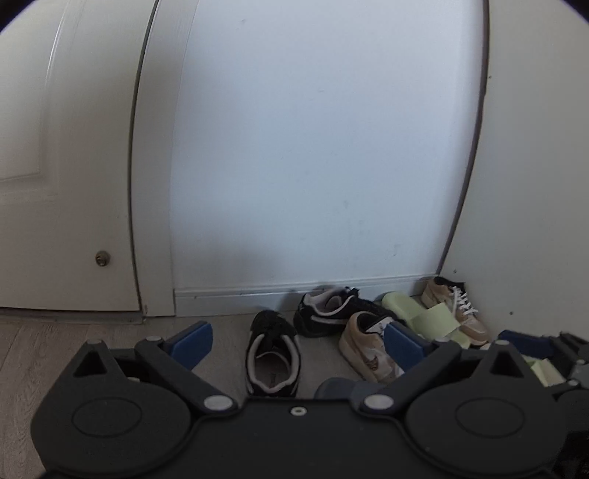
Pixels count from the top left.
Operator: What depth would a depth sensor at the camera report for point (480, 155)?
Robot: around 541 mm
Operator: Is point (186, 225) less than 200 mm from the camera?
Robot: nope
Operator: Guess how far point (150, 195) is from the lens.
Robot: around 396 mm
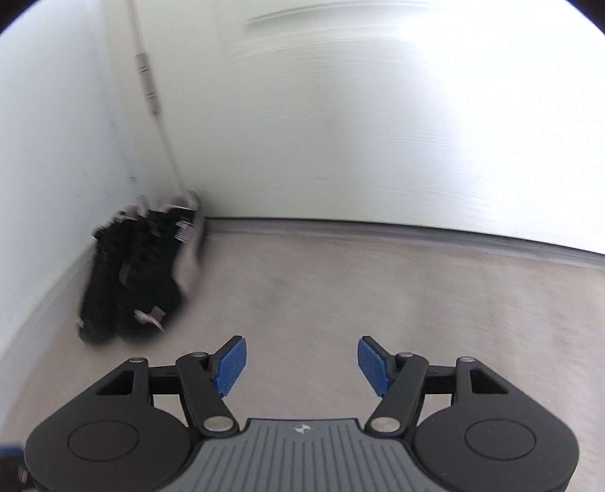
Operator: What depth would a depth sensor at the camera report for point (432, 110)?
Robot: around 264 mm
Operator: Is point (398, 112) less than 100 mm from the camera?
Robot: nope
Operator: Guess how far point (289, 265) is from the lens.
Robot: around 342 mm
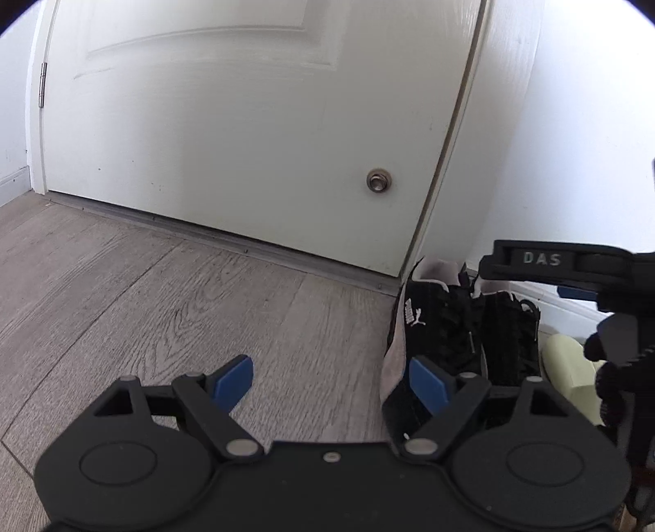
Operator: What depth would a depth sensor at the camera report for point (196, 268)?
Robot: around 344 mm
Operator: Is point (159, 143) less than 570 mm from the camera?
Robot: yep
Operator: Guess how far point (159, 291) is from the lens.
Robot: around 297 mm
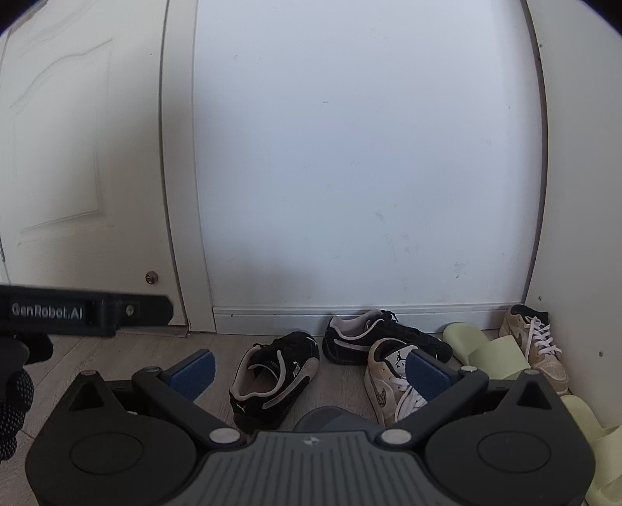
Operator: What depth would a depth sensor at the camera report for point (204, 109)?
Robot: around 438 mm
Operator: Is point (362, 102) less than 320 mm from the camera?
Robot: nope
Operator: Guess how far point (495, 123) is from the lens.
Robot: around 411 mm
